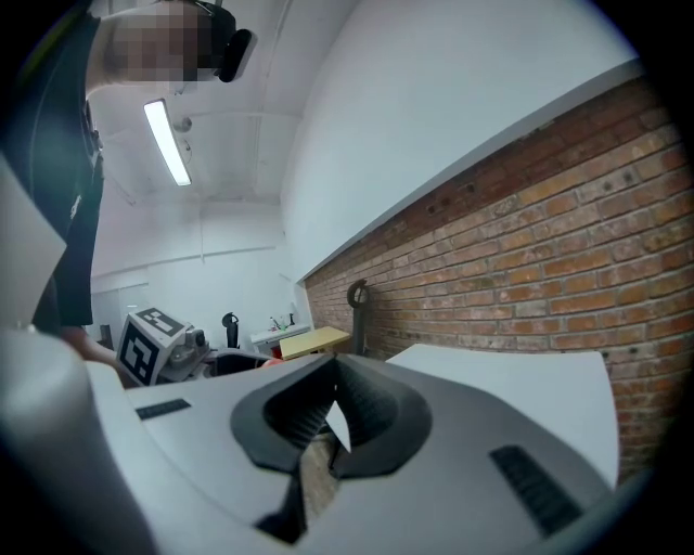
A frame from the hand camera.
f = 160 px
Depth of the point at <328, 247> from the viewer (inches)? 49.1 inches
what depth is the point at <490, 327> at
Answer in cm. 47.5 centimeters
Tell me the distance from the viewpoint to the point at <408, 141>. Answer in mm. 499 millimeters
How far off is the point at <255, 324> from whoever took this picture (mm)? 2116 millimeters
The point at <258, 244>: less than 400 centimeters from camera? yes
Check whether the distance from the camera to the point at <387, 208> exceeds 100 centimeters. no
